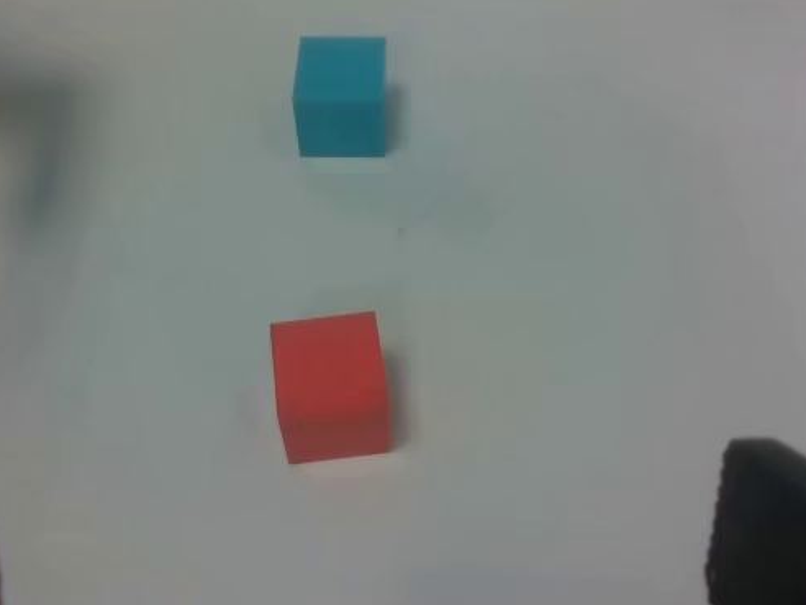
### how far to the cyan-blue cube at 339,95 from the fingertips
About 0.338 meters straight-line.

